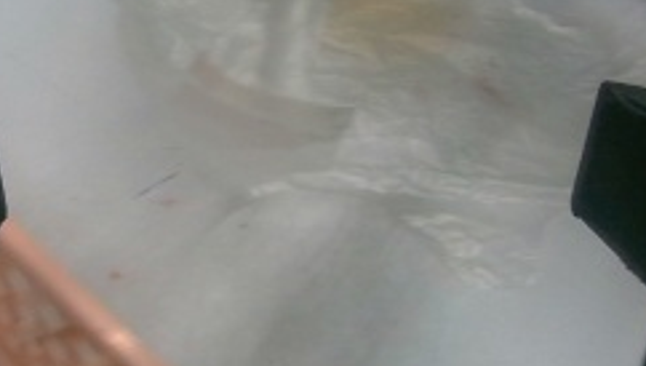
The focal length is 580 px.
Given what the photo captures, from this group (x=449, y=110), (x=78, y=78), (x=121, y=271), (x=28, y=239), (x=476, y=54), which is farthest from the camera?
(x=476, y=54)

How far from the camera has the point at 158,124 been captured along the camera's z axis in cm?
29.5

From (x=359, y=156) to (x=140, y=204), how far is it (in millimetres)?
114

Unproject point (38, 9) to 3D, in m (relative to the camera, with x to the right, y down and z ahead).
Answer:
(-0.185, -0.112, 0.349)

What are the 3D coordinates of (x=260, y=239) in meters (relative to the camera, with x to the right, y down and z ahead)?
(-0.028, 0.024, 0.256)

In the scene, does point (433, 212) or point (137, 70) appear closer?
point (433, 212)

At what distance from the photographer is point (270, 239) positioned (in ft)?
0.844

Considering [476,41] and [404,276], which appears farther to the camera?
[476,41]

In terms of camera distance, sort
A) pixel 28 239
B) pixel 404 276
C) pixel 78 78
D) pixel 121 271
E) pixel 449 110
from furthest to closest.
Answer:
pixel 449 110 → pixel 78 78 → pixel 404 276 → pixel 121 271 → pixel 28 239

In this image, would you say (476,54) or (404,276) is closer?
(404,276)

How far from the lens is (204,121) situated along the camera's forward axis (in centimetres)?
30.3

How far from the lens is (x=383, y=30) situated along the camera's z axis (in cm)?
39.3

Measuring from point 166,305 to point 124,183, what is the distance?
70 mm

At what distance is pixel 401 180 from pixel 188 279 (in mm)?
120

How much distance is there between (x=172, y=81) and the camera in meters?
0.321

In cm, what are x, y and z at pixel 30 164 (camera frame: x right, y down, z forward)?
(-13.9, -0.8, 26.0)

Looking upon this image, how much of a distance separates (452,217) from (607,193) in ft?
0.673

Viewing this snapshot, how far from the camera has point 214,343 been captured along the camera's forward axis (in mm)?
218

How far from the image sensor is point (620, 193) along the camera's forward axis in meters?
0.081

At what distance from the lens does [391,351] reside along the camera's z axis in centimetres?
23.1

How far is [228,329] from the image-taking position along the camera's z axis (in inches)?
8.79

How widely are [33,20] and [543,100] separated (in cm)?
32.2

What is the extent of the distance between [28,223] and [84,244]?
28 millimetres
